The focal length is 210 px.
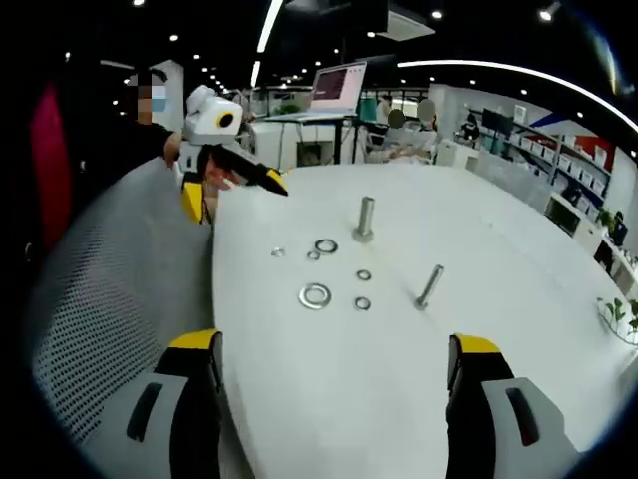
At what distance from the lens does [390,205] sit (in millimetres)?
434

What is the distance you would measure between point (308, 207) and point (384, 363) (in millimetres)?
306

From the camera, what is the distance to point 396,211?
0.414 metres

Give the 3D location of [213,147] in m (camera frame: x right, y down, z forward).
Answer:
(-0.139, -0.120, 0.215)

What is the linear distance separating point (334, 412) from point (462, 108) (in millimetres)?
5001

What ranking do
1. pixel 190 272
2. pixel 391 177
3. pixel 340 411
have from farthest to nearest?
pixel 391 177, pixel 190 272, pixel 340 411

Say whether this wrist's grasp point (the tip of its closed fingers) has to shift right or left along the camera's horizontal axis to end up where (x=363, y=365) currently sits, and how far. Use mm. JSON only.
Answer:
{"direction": "right", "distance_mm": 31}

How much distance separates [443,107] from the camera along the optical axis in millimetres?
3320

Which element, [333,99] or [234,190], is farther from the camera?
[333,99]

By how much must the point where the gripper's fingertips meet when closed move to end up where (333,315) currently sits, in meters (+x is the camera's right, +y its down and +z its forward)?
(0.004, 0.015, 0.092)

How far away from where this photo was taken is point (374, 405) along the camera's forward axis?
141 mm

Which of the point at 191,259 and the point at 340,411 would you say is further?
the point at 191,259

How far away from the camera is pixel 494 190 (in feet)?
2.275

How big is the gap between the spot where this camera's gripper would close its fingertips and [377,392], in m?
0.085

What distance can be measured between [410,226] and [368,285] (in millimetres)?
180

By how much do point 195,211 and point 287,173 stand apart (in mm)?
403

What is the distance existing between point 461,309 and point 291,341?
0.210m

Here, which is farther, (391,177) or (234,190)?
(391,177)

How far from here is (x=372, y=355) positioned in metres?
0.181

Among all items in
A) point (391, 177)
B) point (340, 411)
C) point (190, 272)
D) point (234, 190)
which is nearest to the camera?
point (340, 411)

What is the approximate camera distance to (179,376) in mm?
48

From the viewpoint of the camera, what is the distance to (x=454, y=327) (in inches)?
8.00

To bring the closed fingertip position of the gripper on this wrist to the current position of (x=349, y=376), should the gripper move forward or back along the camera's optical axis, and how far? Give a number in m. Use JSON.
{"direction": "forward", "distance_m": 0.038}

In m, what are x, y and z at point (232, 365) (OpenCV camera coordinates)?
(-0.087, 0.114, 0.161)

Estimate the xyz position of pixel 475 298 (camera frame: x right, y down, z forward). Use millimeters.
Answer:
(209, 77, 237)

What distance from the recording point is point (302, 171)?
1.857 ft

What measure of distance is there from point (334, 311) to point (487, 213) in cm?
54.7
